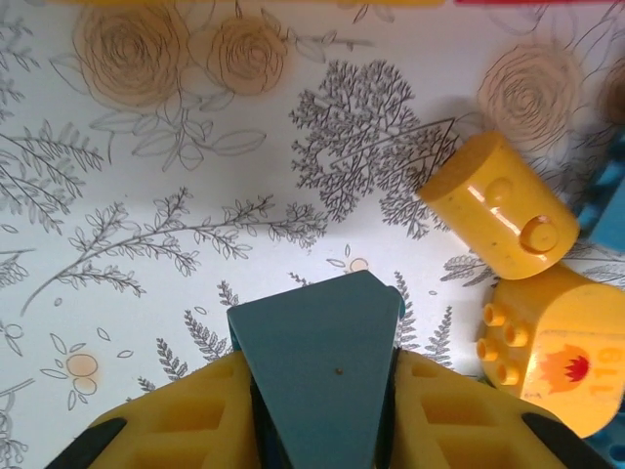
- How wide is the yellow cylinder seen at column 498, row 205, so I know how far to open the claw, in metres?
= 0.032
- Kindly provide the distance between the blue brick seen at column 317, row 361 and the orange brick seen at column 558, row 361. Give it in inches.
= 4.1
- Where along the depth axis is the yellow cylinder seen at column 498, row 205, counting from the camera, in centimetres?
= 12.2
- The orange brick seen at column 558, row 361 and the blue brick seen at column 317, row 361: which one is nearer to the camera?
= blue brick
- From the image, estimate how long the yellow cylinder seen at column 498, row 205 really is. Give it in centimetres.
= 5.2
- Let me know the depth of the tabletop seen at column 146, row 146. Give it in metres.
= 0.142
